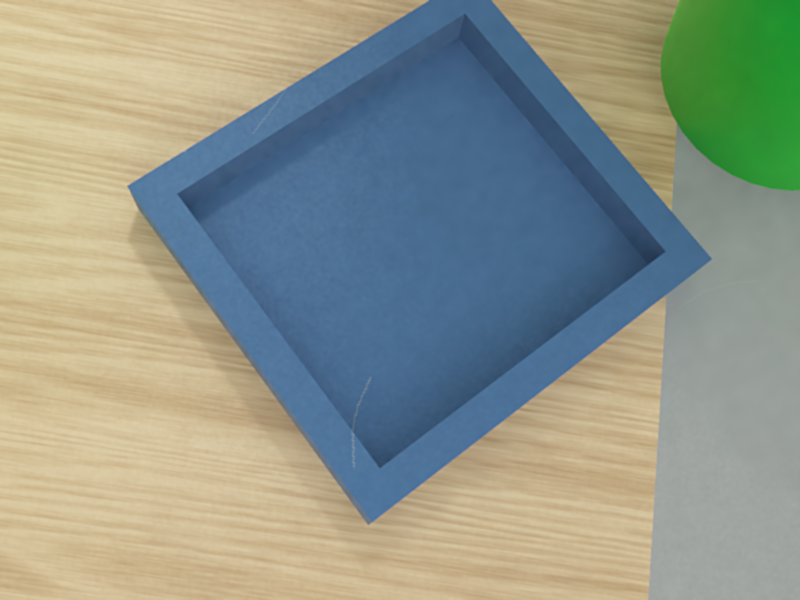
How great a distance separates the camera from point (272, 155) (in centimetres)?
22.3

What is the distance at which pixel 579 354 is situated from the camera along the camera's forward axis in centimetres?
20.5

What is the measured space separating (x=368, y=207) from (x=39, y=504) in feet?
0.327

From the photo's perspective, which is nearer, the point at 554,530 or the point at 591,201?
the point at 554,530

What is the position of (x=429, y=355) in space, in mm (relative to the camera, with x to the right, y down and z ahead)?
(7, 13, 213)

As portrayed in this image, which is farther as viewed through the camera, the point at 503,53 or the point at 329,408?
the point at 503,53

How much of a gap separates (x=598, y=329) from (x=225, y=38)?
119 millimetres

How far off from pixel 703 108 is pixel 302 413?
12.1 centimetres

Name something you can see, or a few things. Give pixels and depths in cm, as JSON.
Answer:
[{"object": "tray", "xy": [416, 242], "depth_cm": 22.1}]

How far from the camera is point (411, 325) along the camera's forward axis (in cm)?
21.5

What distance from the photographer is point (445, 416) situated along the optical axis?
0.687ft

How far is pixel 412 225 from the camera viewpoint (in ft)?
0.727

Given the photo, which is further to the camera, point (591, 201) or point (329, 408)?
point (591, 201)

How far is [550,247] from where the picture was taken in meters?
0.223

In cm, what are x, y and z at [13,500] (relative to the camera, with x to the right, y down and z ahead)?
(-8.3, 4.3, 19.8)

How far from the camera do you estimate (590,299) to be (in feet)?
0.724

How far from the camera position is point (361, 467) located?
0.194 meters

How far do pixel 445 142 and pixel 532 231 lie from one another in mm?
31
